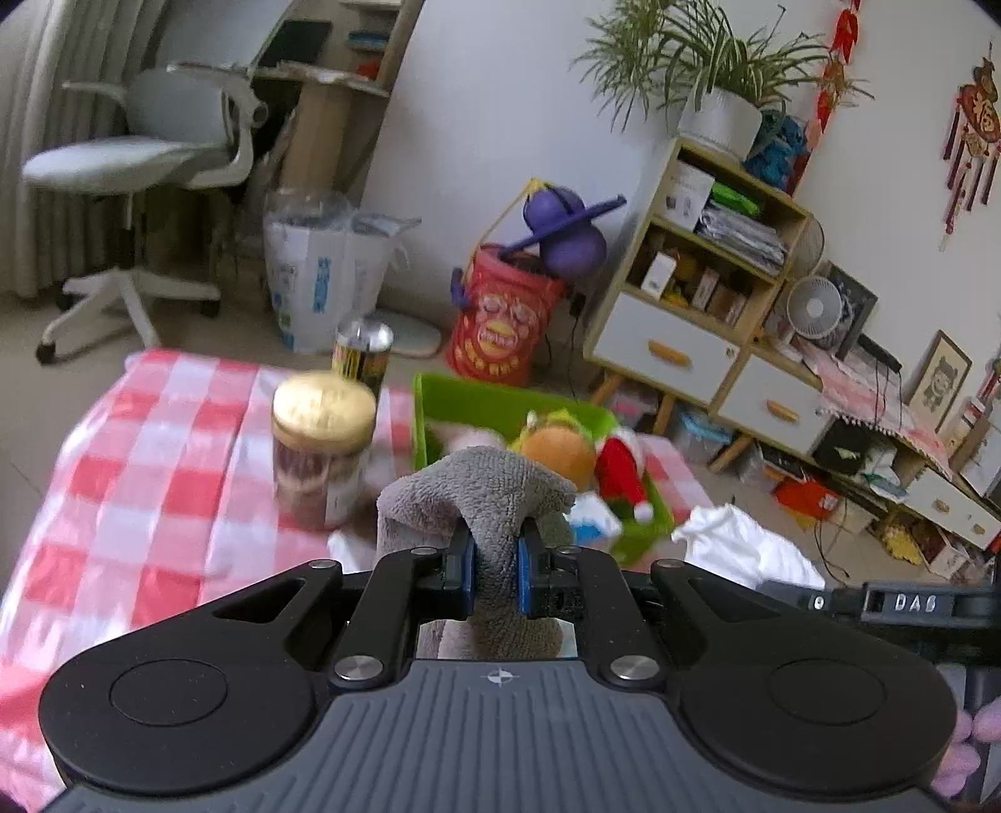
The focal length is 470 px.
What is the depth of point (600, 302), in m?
1.208
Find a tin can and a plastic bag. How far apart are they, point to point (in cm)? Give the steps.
Tin can: at (363, 343), depth ≈ 38.7 cm
Plastic bag: at (727, 543), depth ≈ 22.1 cm
Offset in the image plane ≈ 27.2 cm
Depth offset = 38.7 − 22.1 = 16.6 cm
Straight-line distance = √(offset in the image plane² + depth offset²) = √(27.2² + 16.6²) = 31.9 cm
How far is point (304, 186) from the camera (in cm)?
113.9
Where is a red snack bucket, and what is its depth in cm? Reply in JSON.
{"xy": [495, 337], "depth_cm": 120.3}
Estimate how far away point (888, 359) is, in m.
1.190
